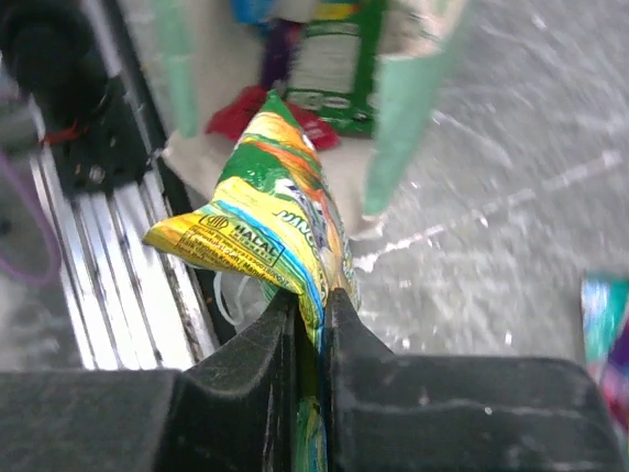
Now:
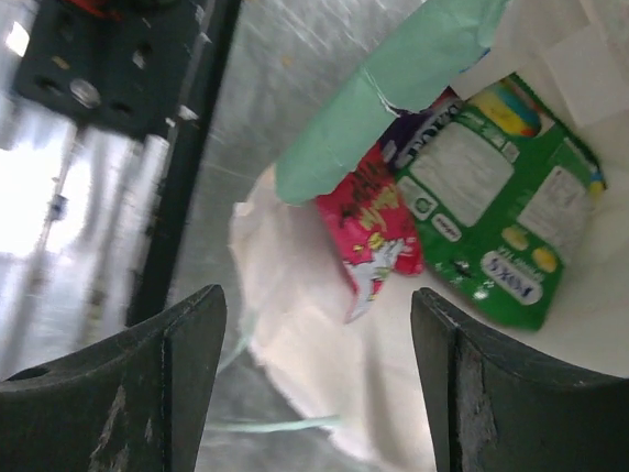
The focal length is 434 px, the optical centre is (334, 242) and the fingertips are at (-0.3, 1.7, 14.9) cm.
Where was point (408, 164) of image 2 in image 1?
[287, 84]
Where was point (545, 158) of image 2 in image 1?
[376, 13]
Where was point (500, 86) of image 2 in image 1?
out of view
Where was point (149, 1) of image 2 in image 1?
[95, 110]
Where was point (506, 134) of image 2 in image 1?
[341, 21]
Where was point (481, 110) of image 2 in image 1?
[318, 19]
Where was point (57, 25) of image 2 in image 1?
[65, 155]
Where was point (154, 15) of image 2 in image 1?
[103, 115]
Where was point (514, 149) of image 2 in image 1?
[351, 25]
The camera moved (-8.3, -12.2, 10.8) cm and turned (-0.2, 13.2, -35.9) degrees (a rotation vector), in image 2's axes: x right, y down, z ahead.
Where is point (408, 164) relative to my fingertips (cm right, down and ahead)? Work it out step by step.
Same point in image 1: (287, 84)
Lens distortion: small
Without the rotation = (287, 84) rotated by (0.2, -13.2, 35.9) degrees = (296, 50)
Parallax in y = 50 - 164 = -114 px
Pixels from centre = 50 - 242 = -192 px
Depth = (focal length * move down - pixels from centre * move ahead) / parallax = (434 * (-12.2) - (-192) * 10.8) / (-114) = (-5294.8 - (-2073.6)) / (-114) = -3221.2 / (-114) = 28.3 cm
Right of the camera = (x - centre x) * depth / focal length = (408 - 334) * 28.3 / 434 = 4.8 cm
Down from the camera = (y - centre y) * depth / focal length = (164 - 242) * 28.3 / 434 = -5.1 cm
Offset = (right, down, depth) - fingertips = (4.8, -5.1, 28.3) - (-0.3, 1.7, 14.9) = (5.1, -6.8, 13.4) cm
Between the fingers? no
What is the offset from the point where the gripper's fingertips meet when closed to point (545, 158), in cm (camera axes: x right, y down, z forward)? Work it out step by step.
Same point in image 1: (376, 13)
Lens distortion: small
Without the rotation = (376, 13) rotated by (0.2, -13.2, 35.9) degrees = (406, 55)
Parallax in x = 406 - 545 = -139 px
Pixels from centre = 406 - 334 = 72 px
Depth = (focal length * move right - pixels from centre * move ahead) / parallax = (434 * (-8.3) - 72 * 10.8) / (-139) = (-3602.2 - 777.6) / (-139) = -4379.8 / (-139) = 31.5 cm
Right of the camera: about 15.5 cm
Down from the camera: about -6.1 cm
Offset = (right, down, depth) - fingertips = (15.5, -6.1, 31.5) - (-0.3, 1.7, 14.9) = (15.8, -7.8, 16.6) cm
Between the fingers? no
